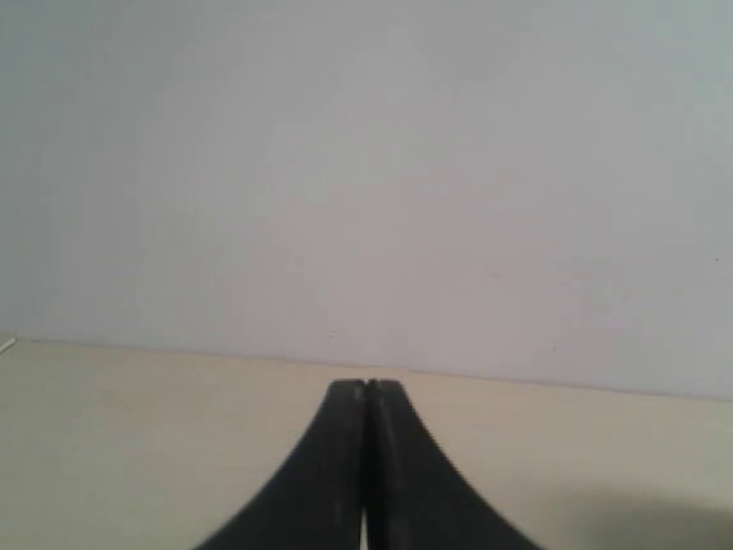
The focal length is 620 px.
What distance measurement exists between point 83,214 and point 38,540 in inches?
13.20

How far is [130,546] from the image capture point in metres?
0.433

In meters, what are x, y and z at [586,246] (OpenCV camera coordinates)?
(0.230, -0.030, 0.660)

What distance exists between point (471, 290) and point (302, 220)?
0.197 metres

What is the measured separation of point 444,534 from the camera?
7.0cm

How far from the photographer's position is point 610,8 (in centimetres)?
57.0

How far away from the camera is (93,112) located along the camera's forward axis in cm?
61.2

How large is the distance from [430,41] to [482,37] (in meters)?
0.048

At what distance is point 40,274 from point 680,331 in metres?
0.700

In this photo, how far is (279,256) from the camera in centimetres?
66.5

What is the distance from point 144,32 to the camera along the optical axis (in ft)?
1.906

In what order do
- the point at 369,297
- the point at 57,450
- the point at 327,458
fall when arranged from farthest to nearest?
the point at 369,297
the point at 57,450
the point at 327,458

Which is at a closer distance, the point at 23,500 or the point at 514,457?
the point at 23,500

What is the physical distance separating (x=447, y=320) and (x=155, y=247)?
1.059 ft

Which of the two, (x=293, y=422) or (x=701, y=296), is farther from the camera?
(x=701, y=296)

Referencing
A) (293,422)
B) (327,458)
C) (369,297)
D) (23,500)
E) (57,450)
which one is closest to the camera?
(327,458)

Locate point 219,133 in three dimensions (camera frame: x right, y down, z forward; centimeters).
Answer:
(-14.5, -14.0, 61.6)

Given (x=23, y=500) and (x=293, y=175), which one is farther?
(x=293, y=175)

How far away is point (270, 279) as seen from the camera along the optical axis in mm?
676

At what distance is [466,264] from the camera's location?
0.666 meters

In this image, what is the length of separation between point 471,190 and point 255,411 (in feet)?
1.007

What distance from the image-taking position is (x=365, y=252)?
2.172 feet

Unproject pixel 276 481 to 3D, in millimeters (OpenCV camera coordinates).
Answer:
(-11, 26, 81)
